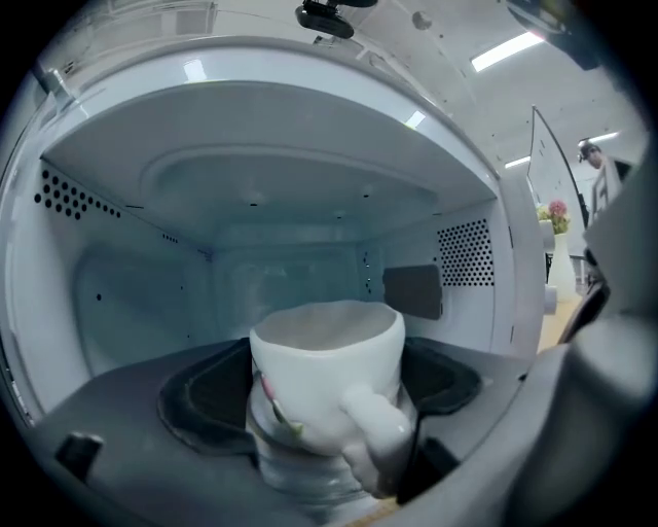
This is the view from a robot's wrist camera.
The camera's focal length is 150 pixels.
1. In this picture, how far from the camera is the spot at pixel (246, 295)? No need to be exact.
roughly 10 inches
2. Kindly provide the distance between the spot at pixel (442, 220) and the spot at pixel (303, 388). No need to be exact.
roughly 8 inches
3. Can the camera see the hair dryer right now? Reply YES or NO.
NO
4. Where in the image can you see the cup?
(327, 365)
